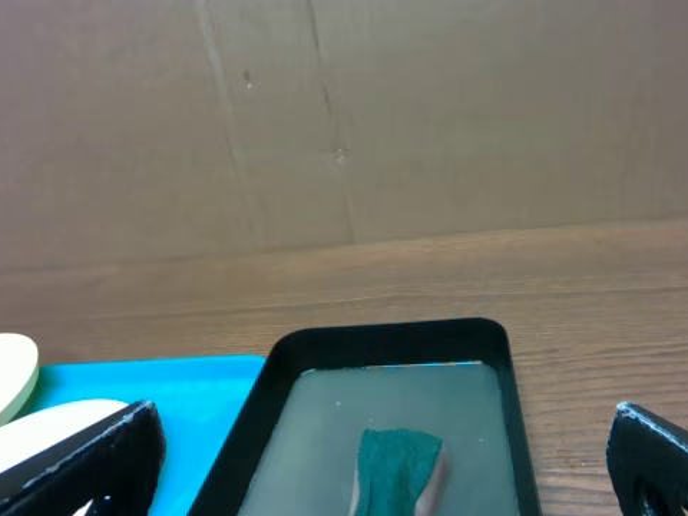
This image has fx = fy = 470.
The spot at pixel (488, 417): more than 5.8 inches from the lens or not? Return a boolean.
true
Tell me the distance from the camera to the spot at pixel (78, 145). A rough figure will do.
roughly 27 inches
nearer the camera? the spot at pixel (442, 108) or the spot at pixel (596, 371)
the spot at pixel (596, 371)
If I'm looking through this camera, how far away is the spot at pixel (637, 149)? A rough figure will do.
roughly 21 inches
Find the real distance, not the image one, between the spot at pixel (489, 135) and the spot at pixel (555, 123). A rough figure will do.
roughly 3 inches
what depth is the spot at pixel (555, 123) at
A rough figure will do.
roughly 21 inches
